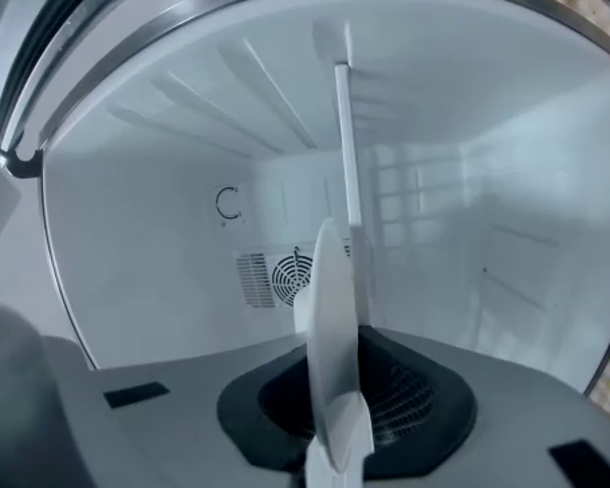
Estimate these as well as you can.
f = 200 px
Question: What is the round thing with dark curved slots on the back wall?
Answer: A fan grille

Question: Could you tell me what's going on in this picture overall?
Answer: A gripper is reaching towards the inside of a pale, box-like compartment that looks like an empty refrigerator. The walls have molded ridges, and there are vents at the back. White gripper fingers and a thin white bar stand out near the middle.

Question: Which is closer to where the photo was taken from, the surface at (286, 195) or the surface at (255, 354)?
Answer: the surface at (255, 354)

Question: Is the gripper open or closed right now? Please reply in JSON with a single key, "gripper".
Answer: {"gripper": "closed"}

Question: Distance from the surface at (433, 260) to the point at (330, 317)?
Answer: roughly 22.5 centimeters

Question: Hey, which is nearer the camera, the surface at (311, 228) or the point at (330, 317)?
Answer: the point at (330, 317)

